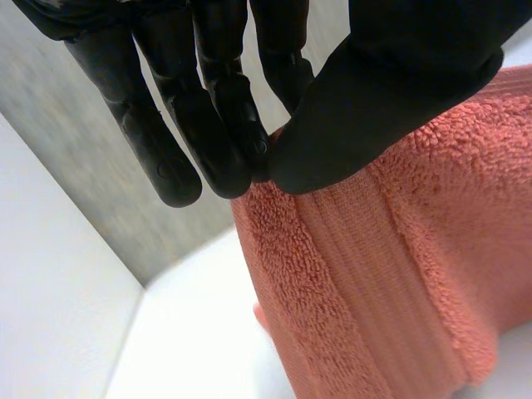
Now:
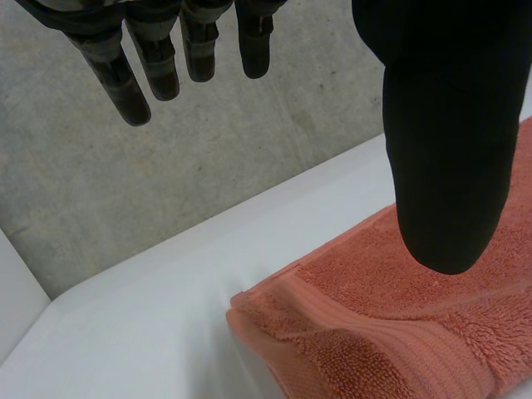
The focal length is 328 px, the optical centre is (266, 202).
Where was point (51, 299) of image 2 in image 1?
[142, 286]
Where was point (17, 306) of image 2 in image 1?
[121, 294]
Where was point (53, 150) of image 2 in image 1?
[128, 156]
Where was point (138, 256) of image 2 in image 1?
[211, 243]
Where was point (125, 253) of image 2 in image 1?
[200, 242]
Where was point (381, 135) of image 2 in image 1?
hidden
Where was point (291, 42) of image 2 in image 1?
[334, 20]
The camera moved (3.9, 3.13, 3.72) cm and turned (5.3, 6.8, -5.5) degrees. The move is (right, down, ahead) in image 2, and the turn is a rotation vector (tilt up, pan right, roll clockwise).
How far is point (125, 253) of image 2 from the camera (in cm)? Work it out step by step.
Match in image 1: (200, 242)
Lens distortion: small
With the camera's turn undone = (200, 242) rotated by (-5.3, -6.8, 5.5) degrees = (152, 266)
Disparity in x = 152 - 125 = 27 px
Pixels from centre = 152 - 266 = -114 px
Depth = (focal length × move right - pixels from centre × move ahead) / disparity = (328 × 3.9 - (-114) × 3.72) / 27 = (1279.2 - (-424.08)) / 27 = 1703.28 / 27 = 63.1 cm
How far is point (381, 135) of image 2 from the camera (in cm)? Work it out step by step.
Match in image 1: hidden, so can't triangulate
Estimated depth ≈ 73.8 cm
